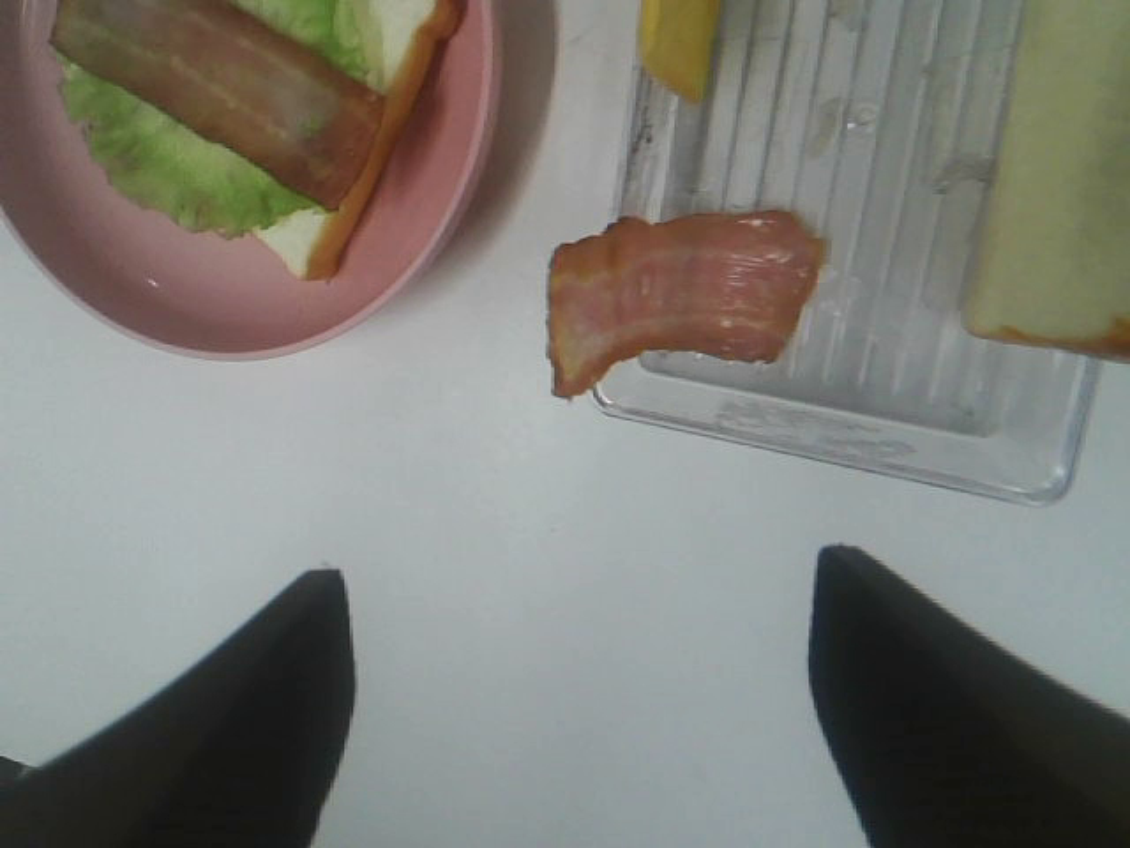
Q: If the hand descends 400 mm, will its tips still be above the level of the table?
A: no
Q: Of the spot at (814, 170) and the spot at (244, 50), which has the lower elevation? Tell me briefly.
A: The spot at (814, 170) is lower.
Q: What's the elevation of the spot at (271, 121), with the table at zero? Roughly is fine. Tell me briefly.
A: It's 34 mm up.
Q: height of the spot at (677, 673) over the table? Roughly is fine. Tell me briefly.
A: It's 0 mm up.
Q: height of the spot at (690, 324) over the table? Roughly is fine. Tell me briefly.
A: It's 15 mm up.
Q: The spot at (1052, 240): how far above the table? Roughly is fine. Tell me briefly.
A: Its height is 63 mm.
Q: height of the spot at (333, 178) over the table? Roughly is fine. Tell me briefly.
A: It's 37 mm up.
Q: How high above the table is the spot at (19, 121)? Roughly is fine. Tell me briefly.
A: Its height is 18 mm.
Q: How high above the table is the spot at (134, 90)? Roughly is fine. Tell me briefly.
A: It's 31 mm up.
